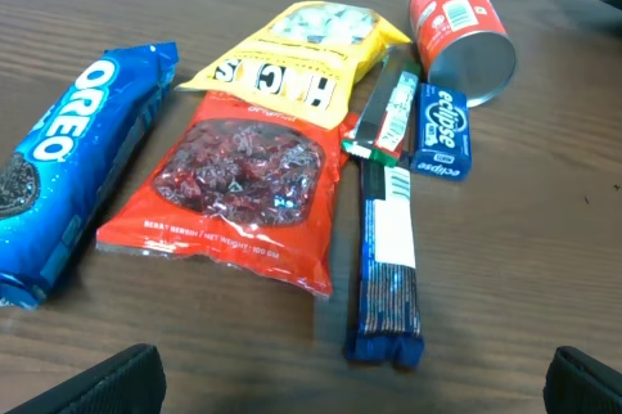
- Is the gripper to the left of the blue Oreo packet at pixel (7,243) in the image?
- No
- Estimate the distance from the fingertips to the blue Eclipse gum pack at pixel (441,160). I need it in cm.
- About 20.7cm
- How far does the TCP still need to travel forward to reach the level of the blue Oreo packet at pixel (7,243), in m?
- About 0.076m
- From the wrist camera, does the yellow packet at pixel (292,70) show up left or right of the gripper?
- Left
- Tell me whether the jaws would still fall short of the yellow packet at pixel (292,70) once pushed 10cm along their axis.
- Yes
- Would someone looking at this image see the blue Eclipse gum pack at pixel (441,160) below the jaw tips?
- No
